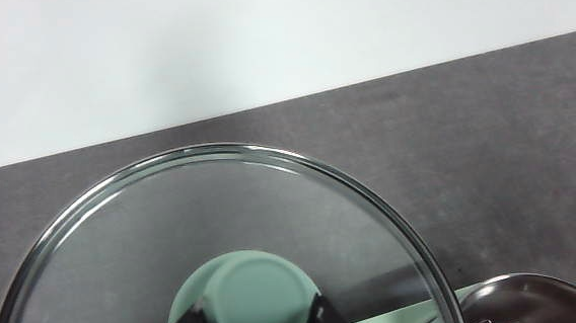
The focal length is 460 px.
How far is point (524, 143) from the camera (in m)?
0.592
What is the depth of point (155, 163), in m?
0.179
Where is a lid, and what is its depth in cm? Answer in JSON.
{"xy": [92, 293], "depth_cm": 46.5}
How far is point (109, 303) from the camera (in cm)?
46.5
